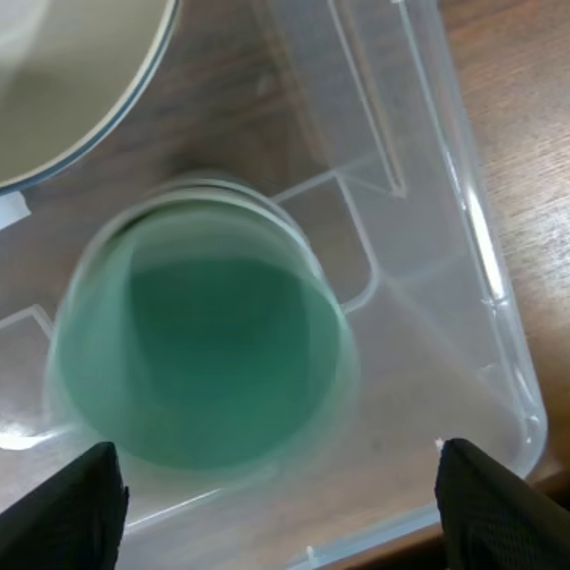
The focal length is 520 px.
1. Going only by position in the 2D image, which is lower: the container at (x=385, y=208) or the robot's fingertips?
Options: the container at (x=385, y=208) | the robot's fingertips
the robot's fingertips
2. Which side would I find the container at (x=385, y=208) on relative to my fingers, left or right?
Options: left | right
right
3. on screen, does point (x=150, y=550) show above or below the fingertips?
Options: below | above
below
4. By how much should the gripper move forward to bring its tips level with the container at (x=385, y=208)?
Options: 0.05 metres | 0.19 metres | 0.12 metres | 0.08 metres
0.19 metres
